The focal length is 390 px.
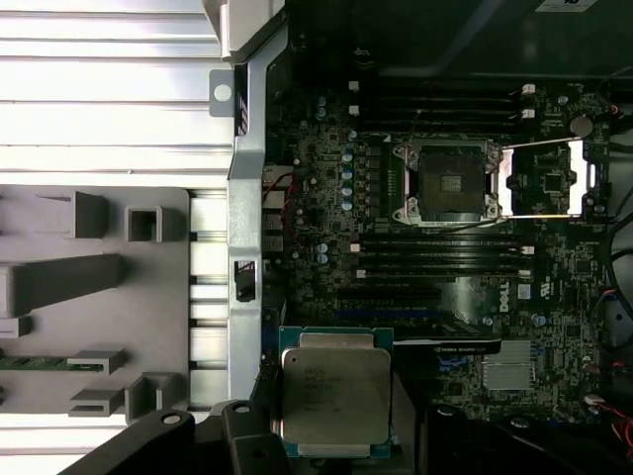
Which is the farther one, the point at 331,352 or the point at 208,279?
the point at 208,279

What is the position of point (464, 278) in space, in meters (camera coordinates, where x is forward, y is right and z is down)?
(0.346, 0.133, 0.030)

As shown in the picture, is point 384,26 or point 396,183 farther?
point 396,183

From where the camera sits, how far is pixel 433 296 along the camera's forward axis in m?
0.345

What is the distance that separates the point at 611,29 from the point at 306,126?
0.225 metres

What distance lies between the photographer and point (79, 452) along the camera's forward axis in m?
0.361

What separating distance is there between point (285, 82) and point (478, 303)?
246mm

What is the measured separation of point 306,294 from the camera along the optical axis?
1.129 ft

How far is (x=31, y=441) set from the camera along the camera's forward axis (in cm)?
36.0

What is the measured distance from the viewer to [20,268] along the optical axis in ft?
0.722

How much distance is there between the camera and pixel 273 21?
19.4 cm

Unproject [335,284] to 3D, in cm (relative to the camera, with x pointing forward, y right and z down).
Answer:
(34.4, 1.9, 3.5)

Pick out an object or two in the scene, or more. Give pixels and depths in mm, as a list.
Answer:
- cpu [334, 401]: 153 mm
- motherboard [316, 148]: 341 mm
- open socket [450, 183]: 341 mm

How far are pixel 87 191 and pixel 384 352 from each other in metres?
0.320

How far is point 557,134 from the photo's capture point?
1.129ft

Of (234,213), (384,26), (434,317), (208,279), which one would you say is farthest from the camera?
(208,279)

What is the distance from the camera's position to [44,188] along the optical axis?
1.140ft

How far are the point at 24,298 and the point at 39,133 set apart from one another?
0.660ft
